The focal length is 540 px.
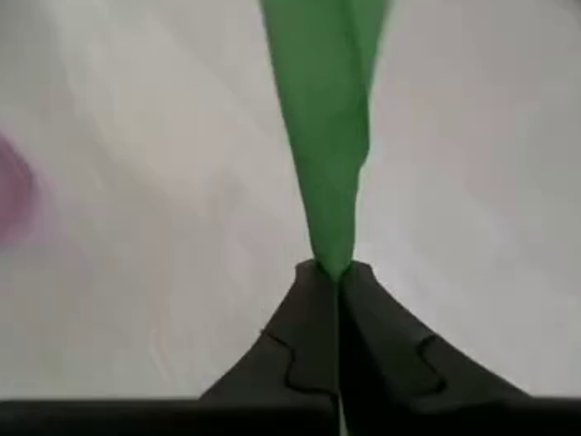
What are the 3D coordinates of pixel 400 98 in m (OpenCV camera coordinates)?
(0.070, -0.077, 0.341)

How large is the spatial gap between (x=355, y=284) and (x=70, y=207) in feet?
0.90

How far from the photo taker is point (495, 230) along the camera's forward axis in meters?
0.31

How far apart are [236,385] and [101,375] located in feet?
0.85

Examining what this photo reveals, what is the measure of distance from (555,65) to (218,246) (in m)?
0.25

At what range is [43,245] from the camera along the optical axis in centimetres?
31.5

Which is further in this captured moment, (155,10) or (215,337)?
(155,10)

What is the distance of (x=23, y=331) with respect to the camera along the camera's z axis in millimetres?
299

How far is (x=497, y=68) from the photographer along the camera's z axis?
1.135 ft

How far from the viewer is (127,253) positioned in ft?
1.02

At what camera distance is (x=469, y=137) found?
0.33 metres

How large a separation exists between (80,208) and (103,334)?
7.9 centimetres

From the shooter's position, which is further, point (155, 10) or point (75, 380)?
point (155, 10)

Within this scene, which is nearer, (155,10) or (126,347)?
(126,347)

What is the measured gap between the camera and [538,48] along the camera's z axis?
35.0cm

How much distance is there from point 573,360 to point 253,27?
0.28 metres

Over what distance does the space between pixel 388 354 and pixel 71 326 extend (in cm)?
27.0

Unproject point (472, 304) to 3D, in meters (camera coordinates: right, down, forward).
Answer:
(0.101, 0.048, 0.299)

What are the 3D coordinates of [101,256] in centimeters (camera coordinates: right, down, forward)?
(-11.1, 2.3, 31.2)

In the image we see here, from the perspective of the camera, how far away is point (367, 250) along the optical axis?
1.017ft

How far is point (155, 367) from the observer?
0.29m
